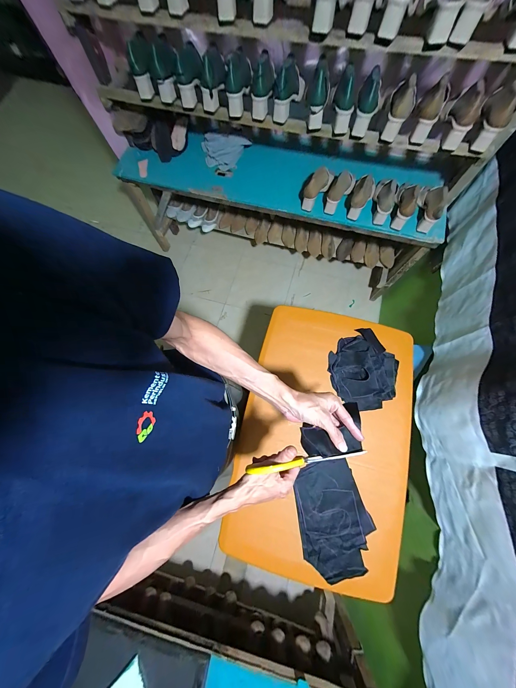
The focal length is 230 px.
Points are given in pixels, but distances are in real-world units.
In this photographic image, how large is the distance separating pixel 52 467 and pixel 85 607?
15.9 centimetres

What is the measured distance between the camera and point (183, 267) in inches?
66.02

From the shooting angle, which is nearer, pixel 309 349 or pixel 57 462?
pixel 57 462

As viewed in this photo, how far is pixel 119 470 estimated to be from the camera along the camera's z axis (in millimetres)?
190

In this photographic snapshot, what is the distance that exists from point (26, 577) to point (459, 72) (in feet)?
4.99

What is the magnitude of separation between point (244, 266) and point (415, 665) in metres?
1.95

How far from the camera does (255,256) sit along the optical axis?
169.6 cm

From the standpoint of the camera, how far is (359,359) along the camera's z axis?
69.6cm

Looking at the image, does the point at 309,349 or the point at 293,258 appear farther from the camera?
the point at 293,258

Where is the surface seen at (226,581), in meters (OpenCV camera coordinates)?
(-0.163, 1.242, 1.178)

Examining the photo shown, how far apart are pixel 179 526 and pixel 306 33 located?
1.28 metres

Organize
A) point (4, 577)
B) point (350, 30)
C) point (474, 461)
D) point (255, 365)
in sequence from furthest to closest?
point (350, 30) → point (474, 461) → point (255, 365) → point (4, 577)

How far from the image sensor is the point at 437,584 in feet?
2.05

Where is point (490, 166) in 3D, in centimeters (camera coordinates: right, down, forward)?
(85.8, -65.4, 83.0)

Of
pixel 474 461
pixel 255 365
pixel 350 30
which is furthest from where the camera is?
pixel 350 30

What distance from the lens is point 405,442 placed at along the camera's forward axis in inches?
27.45

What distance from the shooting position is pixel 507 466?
487 millimetres

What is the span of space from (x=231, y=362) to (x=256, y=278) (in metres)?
1.34

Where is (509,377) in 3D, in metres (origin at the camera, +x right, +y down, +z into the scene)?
(0.552, 0.074, 0.494)

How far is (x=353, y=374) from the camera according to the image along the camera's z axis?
69.2 centimetres

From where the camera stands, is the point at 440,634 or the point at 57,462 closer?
the point at 57,462

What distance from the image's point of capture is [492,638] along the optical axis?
0.47 m

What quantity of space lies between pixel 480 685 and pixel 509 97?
146.2 centimetres
